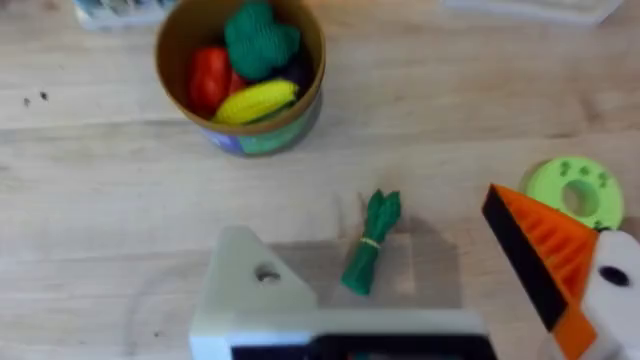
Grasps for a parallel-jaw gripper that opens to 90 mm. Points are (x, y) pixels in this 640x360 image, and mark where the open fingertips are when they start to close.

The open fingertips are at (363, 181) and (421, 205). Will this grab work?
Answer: No

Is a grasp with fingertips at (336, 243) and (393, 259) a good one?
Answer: Yes

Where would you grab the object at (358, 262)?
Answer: [[350, 232], [389, 249]]

